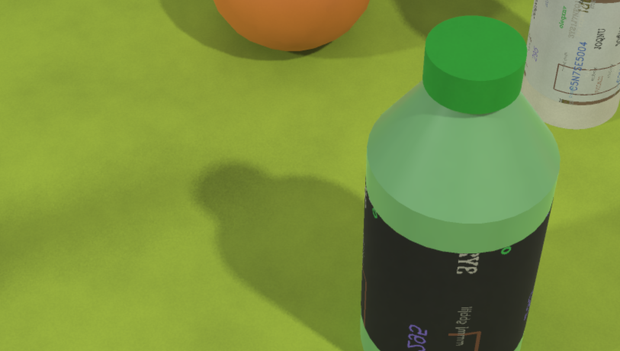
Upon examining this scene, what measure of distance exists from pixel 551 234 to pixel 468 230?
13.6 centimetres

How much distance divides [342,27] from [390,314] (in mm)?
180

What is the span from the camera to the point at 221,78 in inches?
21.07

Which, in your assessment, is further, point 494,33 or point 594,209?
point 594,209

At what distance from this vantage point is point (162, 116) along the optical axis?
0.517 m

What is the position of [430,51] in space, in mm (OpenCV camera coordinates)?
(35, -36, 327)

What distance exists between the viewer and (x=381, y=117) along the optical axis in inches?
14.39

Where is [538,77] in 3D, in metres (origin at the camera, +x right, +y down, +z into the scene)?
(0.103, -0.044, 0.499)

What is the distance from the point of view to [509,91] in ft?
1.065

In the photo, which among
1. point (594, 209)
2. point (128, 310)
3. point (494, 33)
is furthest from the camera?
point (594, 209)

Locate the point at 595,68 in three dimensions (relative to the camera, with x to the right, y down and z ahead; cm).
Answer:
(12.4, -4.7, 48.2)

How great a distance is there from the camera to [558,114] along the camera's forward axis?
0.504 m

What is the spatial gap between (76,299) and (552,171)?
0.659 feet

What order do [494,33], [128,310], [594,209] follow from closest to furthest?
[494,33]
[128,310]
[594,209]

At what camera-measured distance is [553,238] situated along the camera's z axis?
1.520 feet

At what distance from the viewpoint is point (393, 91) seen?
0.527 meters

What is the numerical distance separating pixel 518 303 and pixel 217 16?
0.255m

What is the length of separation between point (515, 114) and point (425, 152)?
0.029m

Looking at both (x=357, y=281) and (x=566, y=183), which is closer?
(x=357, y=281)

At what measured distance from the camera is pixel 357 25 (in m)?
0.562

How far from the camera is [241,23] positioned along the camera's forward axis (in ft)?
1.696

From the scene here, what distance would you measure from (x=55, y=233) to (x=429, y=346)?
0.570 feet

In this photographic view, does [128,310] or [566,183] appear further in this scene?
[566,183]
